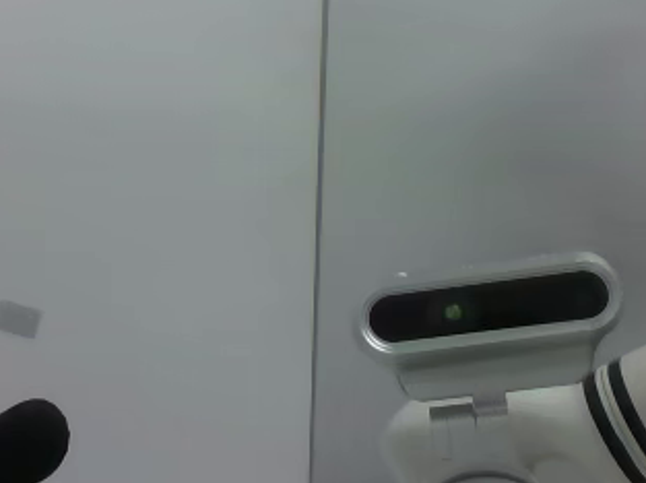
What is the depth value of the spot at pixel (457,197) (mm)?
1492 millimetres.
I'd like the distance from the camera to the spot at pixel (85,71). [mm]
876 millimetres.
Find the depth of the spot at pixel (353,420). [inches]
58.4 inches.
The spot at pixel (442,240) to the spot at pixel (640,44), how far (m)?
0.336 metres.
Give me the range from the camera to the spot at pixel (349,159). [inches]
58.6 inches.
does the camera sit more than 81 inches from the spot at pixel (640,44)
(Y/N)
N.
